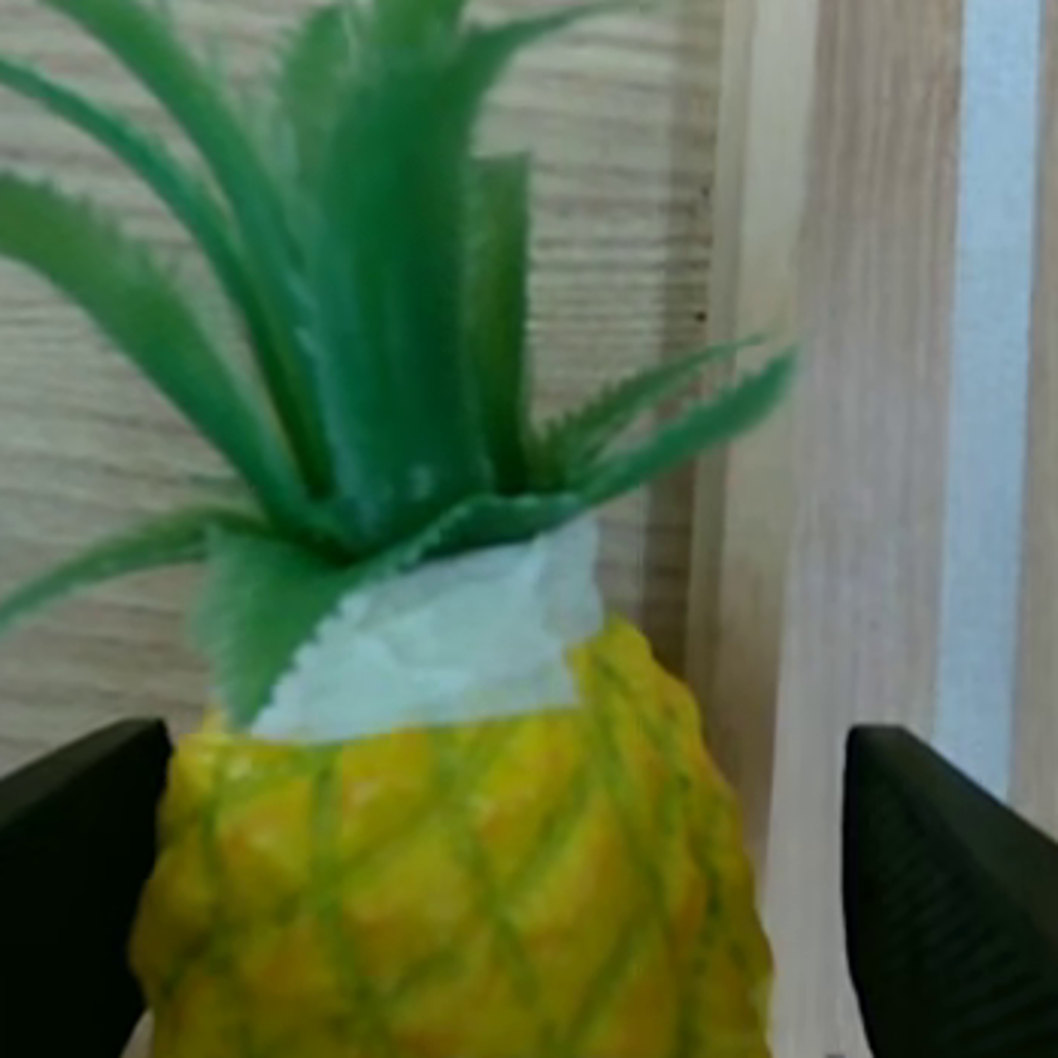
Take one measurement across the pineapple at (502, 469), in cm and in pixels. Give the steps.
Actual size ≈ 9.0 cm
Edges: (21, 585), (773, 405)
Apparent size = √((773 − 21)² + (585 − 405)²) = 773 px
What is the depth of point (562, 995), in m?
0.087
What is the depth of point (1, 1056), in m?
0.083
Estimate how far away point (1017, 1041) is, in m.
0.074
